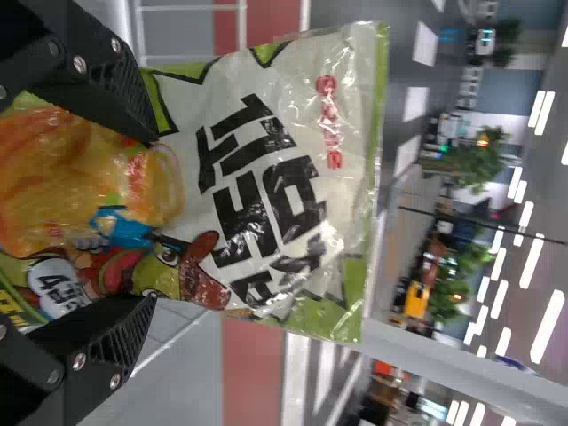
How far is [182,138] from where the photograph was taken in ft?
0.542
